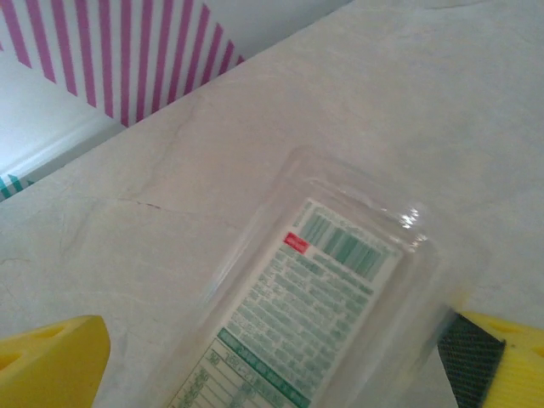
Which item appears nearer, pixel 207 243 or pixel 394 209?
pixel 394 209

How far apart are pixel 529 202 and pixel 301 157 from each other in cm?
8.7

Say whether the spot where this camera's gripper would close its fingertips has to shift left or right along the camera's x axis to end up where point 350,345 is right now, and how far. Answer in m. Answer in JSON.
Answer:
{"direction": "right", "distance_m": 0.018}

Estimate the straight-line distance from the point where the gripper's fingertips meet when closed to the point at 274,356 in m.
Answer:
0.010

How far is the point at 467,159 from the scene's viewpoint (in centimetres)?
12.7

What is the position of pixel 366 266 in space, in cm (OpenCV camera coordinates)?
(2.5, 1.6, 8.6)

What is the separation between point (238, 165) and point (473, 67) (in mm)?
108

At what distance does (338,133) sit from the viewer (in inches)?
5.85

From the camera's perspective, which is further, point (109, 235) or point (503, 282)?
point (109, 235)

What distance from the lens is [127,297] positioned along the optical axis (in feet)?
0.559

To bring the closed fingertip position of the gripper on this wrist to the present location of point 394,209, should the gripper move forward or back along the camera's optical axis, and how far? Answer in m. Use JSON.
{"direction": "forward", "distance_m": 0.040}

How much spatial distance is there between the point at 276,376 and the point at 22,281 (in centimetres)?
19.5

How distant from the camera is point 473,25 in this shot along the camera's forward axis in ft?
0.452

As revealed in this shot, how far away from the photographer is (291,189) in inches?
5.94

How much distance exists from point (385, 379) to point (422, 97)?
0.112 meters

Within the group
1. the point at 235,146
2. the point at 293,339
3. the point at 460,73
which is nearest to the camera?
the point at 293,339

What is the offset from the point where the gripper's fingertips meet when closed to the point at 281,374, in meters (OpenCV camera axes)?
(0.002, 0.006, -0.012)

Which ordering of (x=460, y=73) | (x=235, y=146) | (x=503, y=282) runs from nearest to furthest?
1. (x=503, y=282)
2. (x=460, y=73)
3. (x=235, y=146)

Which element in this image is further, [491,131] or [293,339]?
[491,131]

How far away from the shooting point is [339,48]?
159 millimetres

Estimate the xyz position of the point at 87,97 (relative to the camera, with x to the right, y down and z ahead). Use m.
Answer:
(-0.100, -0.060, 0.183)

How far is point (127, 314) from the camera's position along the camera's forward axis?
16.8cm

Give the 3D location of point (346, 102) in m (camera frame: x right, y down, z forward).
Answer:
(0.035, -0.047, 0.151)

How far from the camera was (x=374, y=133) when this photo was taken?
14.3 centimetres

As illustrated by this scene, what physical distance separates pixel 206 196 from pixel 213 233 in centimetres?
1.9

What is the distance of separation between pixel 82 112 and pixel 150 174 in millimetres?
57

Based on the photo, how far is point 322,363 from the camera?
7.8 cm
